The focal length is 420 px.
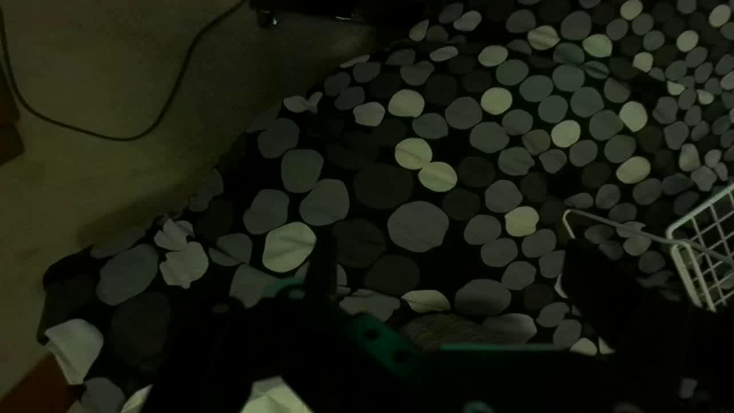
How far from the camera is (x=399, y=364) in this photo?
0.083 m

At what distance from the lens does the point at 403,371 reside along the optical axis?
0.081 m
